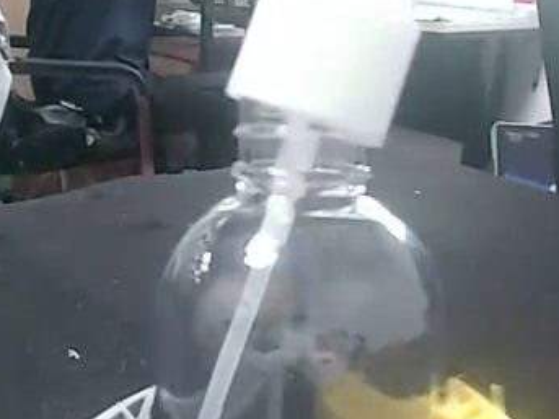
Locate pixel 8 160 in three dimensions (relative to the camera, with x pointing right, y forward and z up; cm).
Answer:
(-54.6, 149.2, 9.8)

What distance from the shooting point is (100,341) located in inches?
10.13

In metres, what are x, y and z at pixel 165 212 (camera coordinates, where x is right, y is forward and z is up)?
(-0.059, 0.383, -0.002)

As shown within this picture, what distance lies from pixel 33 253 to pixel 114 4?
1.32 m

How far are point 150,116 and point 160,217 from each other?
123.2cm

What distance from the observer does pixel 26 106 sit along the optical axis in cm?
149.2

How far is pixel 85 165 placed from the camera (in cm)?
156.5

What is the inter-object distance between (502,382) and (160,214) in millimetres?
194

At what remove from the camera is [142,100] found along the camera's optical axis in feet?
5.03

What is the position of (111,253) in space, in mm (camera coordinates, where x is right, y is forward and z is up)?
(-75, 328, -20)

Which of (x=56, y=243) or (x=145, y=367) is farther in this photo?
(x=56, y=243)

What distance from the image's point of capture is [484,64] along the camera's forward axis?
70.82 inches

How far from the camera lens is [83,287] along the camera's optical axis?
11.58 inches

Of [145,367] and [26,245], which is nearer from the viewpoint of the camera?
[145,367]

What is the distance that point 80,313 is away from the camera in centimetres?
27.5

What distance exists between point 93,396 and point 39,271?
0.10 metres

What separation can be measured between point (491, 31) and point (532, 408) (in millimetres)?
1635

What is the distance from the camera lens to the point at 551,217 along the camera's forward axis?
42.8 cm

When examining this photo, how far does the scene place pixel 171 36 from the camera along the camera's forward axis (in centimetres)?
181.2

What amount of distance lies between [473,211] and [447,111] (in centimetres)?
145.0
